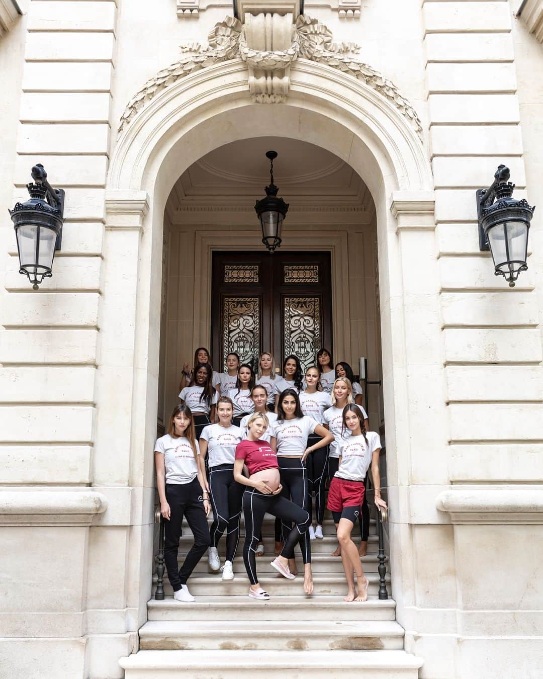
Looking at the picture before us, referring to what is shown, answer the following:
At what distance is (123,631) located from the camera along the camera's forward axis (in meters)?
5.84

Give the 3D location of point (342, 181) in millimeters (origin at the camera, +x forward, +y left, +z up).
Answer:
(10648, -1222, 2707)

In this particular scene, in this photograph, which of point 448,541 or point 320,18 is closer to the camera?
point 448,541

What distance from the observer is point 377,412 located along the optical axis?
10.1 m

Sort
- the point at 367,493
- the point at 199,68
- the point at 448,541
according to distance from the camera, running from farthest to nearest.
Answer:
the point at 367,493
the point at 199,68
the point at 448,541

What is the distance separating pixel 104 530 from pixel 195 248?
19.0ft

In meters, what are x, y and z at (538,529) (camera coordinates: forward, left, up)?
(5.94, -2.56, -1.82)

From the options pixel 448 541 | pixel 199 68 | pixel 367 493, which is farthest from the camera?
pixel 367 493

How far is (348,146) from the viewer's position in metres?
7.52

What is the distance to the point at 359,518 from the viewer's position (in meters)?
7.10

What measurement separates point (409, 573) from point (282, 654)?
1.43 metres

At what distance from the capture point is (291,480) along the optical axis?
267 inches

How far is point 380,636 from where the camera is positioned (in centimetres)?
593

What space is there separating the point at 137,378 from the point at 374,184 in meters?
3.70

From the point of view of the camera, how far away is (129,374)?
6418 mm

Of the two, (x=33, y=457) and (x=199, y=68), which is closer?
(x=33, y=457)

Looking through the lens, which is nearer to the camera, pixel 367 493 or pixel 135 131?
pixel 135 131

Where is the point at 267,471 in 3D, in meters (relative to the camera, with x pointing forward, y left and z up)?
(6.49, 0.04, -1.38)

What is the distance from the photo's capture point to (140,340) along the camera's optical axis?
21.7ft

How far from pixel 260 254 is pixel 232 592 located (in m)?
6.01

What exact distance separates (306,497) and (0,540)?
3.04 meters

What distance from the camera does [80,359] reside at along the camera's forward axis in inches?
248

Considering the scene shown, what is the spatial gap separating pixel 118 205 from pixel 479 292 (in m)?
3.95
